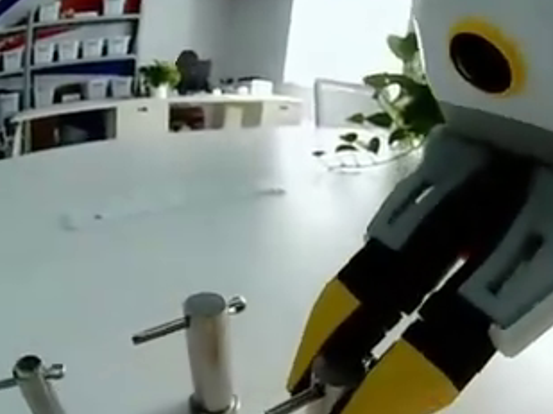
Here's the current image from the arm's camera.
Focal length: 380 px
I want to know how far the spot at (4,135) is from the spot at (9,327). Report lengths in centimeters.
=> 456.9 centimeters
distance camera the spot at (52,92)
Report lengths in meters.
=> 4.193 meters
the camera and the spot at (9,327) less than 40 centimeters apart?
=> Yep
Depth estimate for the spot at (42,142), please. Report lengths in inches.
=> 160.3 inches
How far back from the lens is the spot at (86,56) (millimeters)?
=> 4277 millimeters
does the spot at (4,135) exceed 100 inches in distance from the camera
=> Yep
